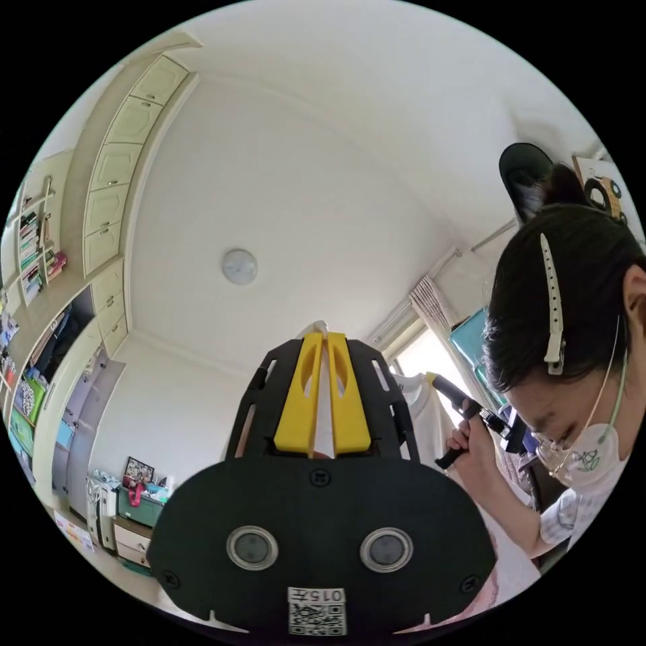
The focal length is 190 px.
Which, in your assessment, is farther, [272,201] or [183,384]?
[183,384]

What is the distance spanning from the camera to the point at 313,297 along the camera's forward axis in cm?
265.9

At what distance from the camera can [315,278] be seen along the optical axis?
2.477 meters

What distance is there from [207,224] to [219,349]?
6.573 feet

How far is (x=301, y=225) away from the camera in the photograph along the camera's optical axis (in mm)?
1981

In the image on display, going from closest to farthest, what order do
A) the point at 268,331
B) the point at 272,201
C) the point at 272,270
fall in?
the point at 272,201 < the point at 272,270 < the point at 268,331

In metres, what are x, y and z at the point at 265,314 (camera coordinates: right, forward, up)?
(-0.898, 2.674, 0.206)

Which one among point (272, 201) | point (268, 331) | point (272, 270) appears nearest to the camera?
point (272, 201)

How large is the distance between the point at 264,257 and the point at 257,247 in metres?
0.152

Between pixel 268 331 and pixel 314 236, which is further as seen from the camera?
pixel 268 331

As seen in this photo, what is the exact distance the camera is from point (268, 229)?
75.85 inches

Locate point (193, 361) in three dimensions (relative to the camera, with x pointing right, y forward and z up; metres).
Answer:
(-2.387, 2.868, -0.575)

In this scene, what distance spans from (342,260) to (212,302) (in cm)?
187.1

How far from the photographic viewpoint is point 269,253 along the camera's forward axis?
212.2 centimetres

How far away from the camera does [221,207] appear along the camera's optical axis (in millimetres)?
1625

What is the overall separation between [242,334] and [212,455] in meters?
1.914

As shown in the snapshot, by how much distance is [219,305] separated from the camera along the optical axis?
94.33 inches

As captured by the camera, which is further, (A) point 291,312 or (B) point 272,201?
(A) point 291,312

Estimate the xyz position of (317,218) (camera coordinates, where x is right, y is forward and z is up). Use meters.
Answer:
(-0.104, 1.963, 1.267)

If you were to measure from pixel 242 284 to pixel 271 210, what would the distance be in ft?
3.327

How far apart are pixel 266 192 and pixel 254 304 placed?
146.1 cm

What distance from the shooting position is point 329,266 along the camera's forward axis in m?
2.404

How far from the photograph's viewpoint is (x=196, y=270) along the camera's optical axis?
6.589ft
